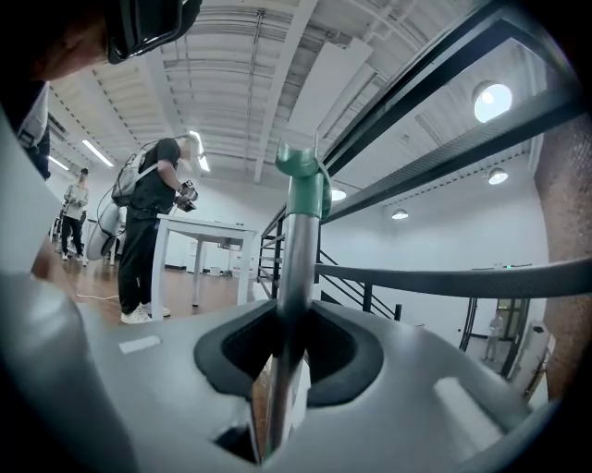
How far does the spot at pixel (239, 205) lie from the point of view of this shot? around 3.54 m
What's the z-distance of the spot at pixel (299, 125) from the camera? around 1.87 m
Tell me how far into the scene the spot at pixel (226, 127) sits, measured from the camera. around 2.16 m
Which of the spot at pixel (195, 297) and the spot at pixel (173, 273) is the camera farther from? the spot at pixel (173, 273)
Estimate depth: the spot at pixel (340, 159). around 0.38 m
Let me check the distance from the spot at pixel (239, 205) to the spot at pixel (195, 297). around 2.76 m
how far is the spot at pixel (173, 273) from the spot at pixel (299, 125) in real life around 3.60 m
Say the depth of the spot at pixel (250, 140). around 2.54 m
